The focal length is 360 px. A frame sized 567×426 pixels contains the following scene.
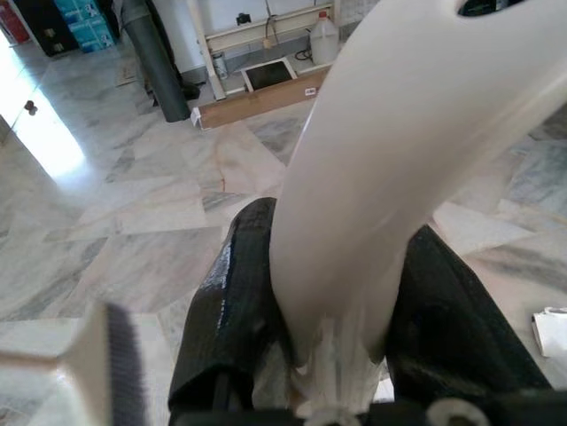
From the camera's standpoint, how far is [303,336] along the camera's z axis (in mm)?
68

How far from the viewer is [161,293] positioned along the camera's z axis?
0.932 m

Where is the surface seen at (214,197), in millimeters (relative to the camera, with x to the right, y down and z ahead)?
(-233, -35, 1183)

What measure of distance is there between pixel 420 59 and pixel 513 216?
105.9 centimetres

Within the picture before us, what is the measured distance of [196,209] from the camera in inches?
45.57

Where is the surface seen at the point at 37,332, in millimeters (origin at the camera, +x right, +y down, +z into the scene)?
(-633, 318, 905)

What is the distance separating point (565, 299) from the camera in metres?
0.775

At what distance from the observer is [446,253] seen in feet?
0.252

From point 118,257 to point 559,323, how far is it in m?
1.104

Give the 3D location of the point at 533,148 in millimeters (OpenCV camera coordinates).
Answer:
(792, -188, 1129)

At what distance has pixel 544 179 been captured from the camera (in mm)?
1025

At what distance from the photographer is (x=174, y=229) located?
110.1 cm

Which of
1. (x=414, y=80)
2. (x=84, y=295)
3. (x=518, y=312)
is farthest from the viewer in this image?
(x=84, y=295)

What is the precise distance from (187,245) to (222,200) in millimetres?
202

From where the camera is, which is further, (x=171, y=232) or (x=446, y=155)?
(x=171, y=232)

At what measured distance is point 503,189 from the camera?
1018 millimetres

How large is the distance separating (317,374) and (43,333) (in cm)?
107.3

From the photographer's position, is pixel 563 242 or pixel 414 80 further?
pixel 563 242

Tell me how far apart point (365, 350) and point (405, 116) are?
45 mm

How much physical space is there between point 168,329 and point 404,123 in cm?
89.8

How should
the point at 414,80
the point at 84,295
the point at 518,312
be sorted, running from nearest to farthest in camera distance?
the point at 414,80, the point at 518,312, the point at 84,295

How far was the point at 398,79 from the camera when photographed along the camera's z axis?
0.064 metres
